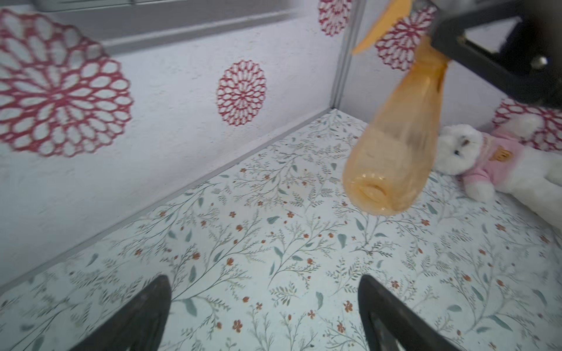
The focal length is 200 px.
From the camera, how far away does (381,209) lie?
9.81 inches

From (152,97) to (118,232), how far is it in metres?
0.294

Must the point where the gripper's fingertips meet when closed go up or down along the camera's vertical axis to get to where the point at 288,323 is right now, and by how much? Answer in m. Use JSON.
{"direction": "down", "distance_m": 0.187}

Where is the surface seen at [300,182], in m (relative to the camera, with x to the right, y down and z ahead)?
(0.090, 0.024, 0.538)

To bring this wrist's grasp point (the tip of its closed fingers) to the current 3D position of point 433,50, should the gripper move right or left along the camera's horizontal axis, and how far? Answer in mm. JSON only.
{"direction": "right", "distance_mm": 127}

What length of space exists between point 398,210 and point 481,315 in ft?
0.954

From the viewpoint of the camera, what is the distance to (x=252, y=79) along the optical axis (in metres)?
0.522

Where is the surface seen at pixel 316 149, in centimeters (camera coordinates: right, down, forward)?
(15.7, -7.3, 63.2)

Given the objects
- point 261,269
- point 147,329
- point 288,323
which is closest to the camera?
point 147,329

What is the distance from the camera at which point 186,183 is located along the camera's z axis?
0.557m

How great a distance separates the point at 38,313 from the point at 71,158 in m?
0.264

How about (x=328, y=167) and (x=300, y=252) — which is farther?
(x=328, y=167)

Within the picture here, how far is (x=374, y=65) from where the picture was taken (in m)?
0.702

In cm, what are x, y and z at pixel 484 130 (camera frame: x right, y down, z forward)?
(62.1, -11.6, 56.0)

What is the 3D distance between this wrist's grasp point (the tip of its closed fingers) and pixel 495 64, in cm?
19.9

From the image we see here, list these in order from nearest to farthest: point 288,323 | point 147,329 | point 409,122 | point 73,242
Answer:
1. point 147,329
2. point 409,122
3. point 288,323
4. point 73,242

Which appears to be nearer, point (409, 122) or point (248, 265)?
point (409, 122)

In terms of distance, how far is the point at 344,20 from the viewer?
62.2 cm

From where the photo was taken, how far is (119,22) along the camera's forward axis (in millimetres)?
309

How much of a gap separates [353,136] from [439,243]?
14.56 inches

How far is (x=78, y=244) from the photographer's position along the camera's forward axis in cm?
43.7

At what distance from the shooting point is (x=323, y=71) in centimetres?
68.5

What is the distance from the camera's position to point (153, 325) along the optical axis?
8.1cm

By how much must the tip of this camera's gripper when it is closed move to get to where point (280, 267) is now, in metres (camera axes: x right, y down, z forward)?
(0.025, 0.125, 0.297)

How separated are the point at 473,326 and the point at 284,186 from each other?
0.417 metres

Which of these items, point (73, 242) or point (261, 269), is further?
point (73, 242)

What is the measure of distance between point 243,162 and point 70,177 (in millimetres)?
376
